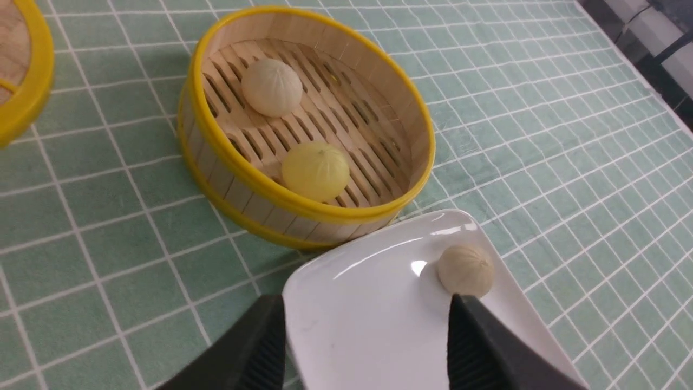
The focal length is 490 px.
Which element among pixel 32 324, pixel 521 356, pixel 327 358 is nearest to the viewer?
pixel 521 356

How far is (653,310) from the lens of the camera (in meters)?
0.57

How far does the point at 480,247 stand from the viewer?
478 millimetres

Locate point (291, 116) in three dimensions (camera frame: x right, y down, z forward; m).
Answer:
(-0.053, -0.078, 0.447)

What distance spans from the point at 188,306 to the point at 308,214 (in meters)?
0.11

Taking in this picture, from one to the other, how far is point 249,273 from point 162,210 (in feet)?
0.27

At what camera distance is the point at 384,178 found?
0.46 meters

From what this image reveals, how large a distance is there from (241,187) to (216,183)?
2.8 cm

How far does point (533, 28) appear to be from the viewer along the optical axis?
823mm

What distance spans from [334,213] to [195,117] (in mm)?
126

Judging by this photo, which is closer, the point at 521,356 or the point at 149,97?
the point at 521,356

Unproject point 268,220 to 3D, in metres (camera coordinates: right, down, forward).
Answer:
(-0.062, 0.015, 0.377)

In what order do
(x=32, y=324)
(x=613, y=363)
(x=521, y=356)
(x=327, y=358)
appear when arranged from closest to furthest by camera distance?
(x=521, y=356)
(x=32, y=324)
(x=327, y=358)
(x=613, y=363)

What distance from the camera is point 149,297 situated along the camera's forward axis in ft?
1.11

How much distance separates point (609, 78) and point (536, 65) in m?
0.18

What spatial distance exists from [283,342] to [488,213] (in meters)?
0.45

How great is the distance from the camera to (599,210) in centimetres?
63.0

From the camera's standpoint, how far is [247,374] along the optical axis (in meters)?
0.08

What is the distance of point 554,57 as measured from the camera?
80.0cm

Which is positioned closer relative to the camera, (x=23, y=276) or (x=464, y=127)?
(x=23, y=276)

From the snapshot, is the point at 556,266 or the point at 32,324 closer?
the point at 32,324

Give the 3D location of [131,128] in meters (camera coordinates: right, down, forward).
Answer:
(-0.177, -0.059, 0.399)

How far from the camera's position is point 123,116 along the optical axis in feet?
1.32
